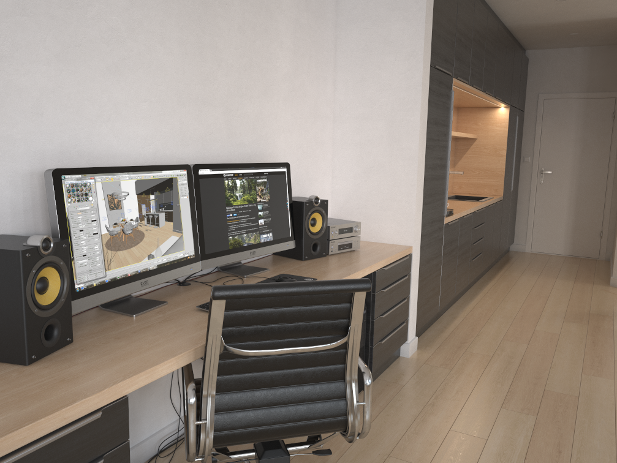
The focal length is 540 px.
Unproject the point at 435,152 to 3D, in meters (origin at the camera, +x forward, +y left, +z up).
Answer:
(3.76, -0.88, 0.55)

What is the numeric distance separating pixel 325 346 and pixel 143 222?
34.7 inches

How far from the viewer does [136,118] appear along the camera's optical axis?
7.07 feet

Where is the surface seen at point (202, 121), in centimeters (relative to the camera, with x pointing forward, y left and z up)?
(250, 49, 51)

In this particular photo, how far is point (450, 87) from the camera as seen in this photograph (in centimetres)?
395

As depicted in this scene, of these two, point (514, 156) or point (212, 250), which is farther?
point (514, 156)

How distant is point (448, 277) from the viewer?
4.41 m

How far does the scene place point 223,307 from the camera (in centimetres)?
150

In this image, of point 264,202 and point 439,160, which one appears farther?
point 439,160

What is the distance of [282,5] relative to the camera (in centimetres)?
299

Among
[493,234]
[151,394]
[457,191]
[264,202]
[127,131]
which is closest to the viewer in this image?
[127,131]

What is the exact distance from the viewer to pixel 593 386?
3.23m

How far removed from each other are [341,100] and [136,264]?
6.83ft

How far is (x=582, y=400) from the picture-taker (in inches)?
120

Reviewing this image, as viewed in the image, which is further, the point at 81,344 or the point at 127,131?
the point at 127,131

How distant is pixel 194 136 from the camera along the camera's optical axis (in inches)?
96.9

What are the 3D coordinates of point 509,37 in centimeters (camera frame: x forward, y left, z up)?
(581, -215, 208)

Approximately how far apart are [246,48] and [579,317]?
3.58m

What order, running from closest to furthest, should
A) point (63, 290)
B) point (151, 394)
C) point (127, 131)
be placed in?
point (63, 290) < point (127, 131) < point (151, 394)

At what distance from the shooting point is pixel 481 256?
18.4 feet

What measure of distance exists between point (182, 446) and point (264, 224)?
43.6 inches

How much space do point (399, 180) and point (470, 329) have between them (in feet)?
4.78

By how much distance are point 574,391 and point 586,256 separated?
15.0ft
